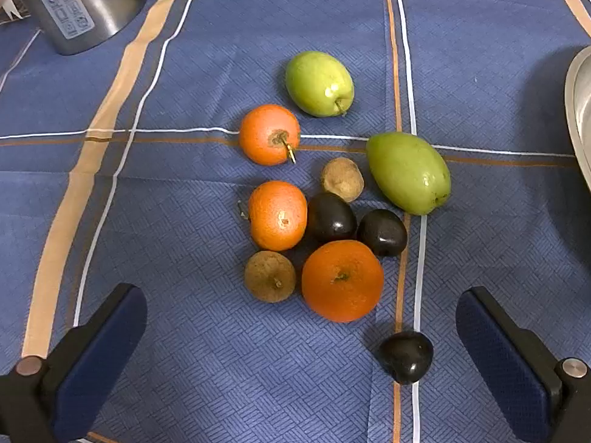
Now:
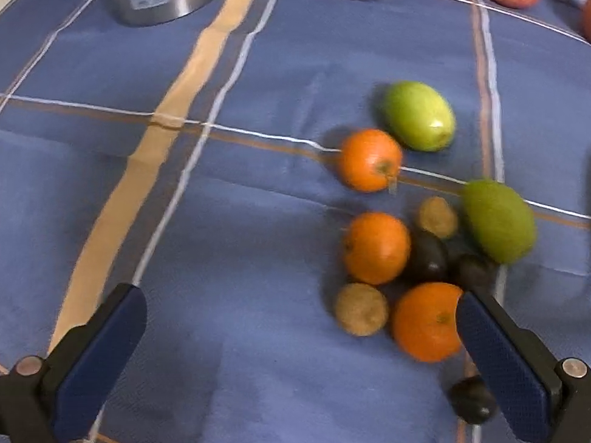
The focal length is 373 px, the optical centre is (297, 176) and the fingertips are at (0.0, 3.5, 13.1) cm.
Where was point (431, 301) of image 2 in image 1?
[337, 260]
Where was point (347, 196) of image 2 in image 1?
[255, 172]
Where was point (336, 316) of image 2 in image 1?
[247, 285]
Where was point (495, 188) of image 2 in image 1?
[397, 139]
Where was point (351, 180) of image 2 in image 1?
[252, 156]
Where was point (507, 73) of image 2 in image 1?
[423, 26]
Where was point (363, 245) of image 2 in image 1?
[260, 214]
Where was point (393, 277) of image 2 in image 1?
[294, 240]
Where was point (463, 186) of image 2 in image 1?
[366, 143]
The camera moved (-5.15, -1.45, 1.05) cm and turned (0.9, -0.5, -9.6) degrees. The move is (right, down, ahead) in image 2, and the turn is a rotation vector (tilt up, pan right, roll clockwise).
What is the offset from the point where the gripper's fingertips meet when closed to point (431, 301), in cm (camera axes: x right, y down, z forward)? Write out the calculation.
Same point in image 1: (337, 260)
Lens distortion: too large to triangulate
Depth by eye ~ 15.6 cm
Right of the camera ~ 6.1 cm
Down from the camera ~ 5.7 cm
From the fingertips = (right, down, depth) - fingertips = (6.1, 5.7, 15.6) - (0.0, 3.5, 13.1) = (6.1, 2.2, 2.5) cm
Between the fingers? no
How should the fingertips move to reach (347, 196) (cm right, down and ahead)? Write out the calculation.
Same point in image 1: (255, 172)
Lens distortion: small
Corrected for the turn = (255, 172) rotated by (-0.9, 0.5, 9.6) degrees = (259, 171)
Parallax in x = 259 - 347 = -88 px
Pixels from centre = 259 - 297 = -38 px
Depth = (focal length * move right - pixels from centre * move ahead) / parallax = (373 * (-5.15) - (-38) * 1.05) / (-88) = (-1920.95 - (-39.9)) / (-88) = -1881.05 / (-88) = 21.4 cm
Right of the camera = (x - centre x) * depth / focal length = (347 - 297) * 21.4 / 373 = 2.9 cm
Down from the camera = (y - centre y) * depth / focal length = (196 - 176) * 21.4 / 373 = 1.1 cm
From the fingertips = (right, down, depth) - fingertips = (2.9, 1.1, 21.4) - (0.0, 3.5, 13.1) = (2.9, -2.4, 8.3) cm
Between the fingers? no
